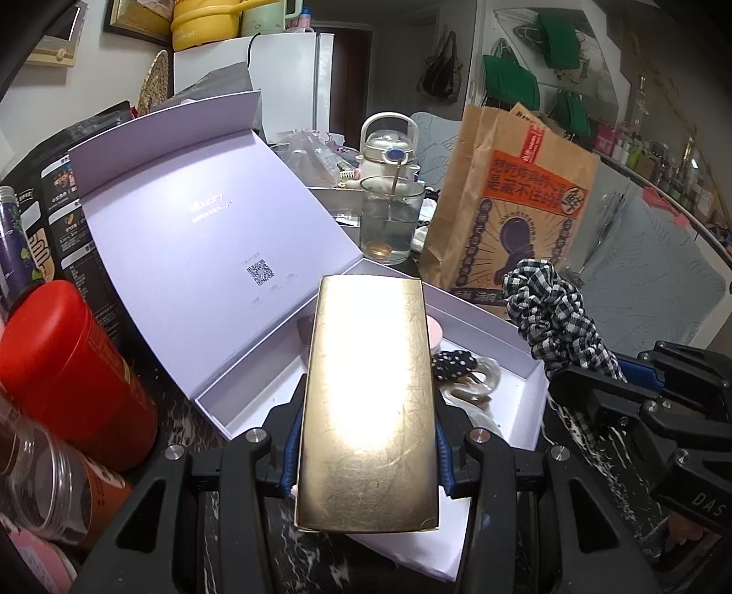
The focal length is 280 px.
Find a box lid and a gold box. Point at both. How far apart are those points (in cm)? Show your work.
Box lid: pixel (212, 240), depth: about 21.1 cm
Gold box: pixel (367, 473), depth: about 7.7 cm
Offset across the image: about 17.2 cm
Depth offset = 21.1 - 7.7 = 13.4 cm
Distance = sqrt(offset across the image^2 + depth offset^2) = sqrt(17.2^2 + 13.4^2) = 21.8 cm
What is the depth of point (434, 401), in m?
0.092
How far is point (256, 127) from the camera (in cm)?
40.6
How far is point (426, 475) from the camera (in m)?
0.077
